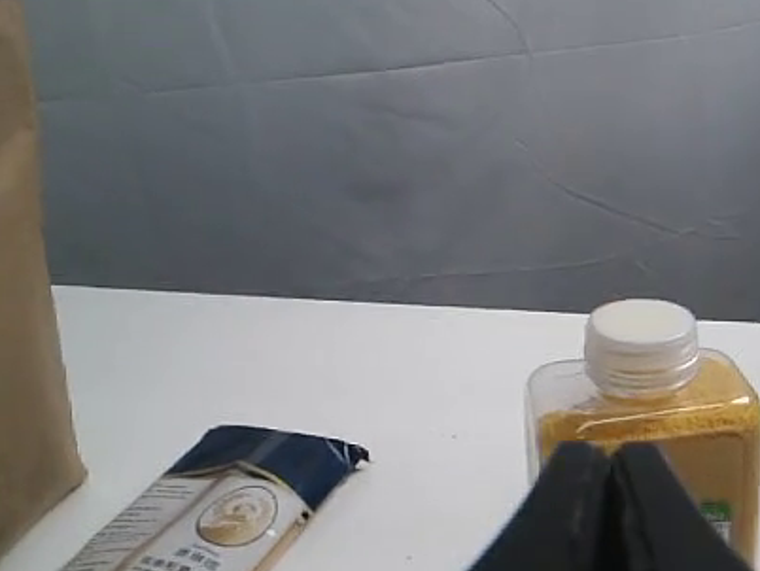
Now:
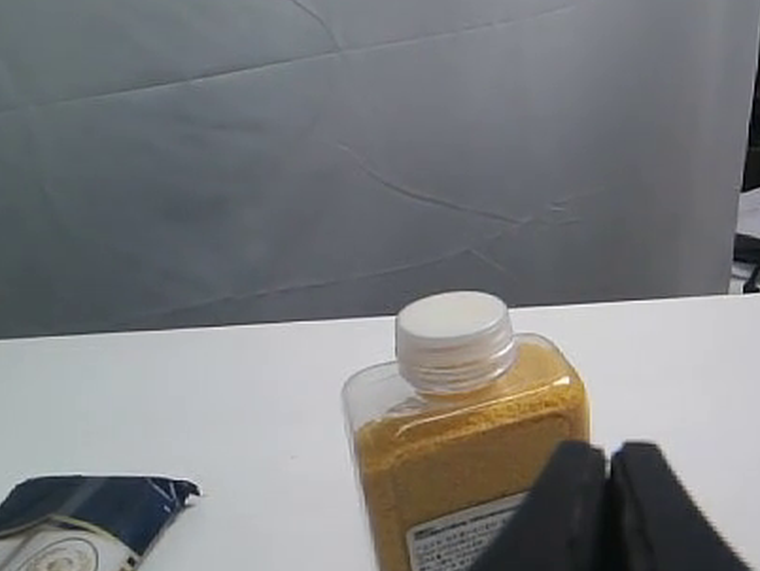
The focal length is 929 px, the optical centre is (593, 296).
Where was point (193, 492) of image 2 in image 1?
[364, 458]
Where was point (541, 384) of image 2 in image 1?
[720, 401]
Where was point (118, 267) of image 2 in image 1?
[302, 238]
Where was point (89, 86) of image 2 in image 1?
[297, 67]
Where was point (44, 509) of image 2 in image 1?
[234, 455]
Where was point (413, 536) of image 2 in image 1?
hidden
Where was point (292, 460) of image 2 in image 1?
[454, 440]
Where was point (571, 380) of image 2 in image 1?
[751, 401]
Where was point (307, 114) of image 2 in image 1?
[489, 110]
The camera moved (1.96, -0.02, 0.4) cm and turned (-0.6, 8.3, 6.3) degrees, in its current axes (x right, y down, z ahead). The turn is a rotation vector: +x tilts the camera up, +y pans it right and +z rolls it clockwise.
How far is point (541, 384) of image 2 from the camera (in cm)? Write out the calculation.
In image 1: (720, 401)
Lens distortion: small
Without the rotation = (720, 401) rotated by (0.6, -8.3, -6.3) degrees = (595, 383)
Shift in x = 595 - 541 = 54 px
Pixels from centre = 595 - 593 = 2 px
Depth = (focal length · move right - pixels from centre · move ahead) / shift = (929 · 1.96 - 2 · 0.4) / 54 = (1820.84 - 0.8) / 54 = 1820.04 / 54 = 33.7 cm
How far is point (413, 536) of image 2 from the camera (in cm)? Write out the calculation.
In image 1: hidden, so can't triangulate
Estimated depth ≈ 32.5 cm
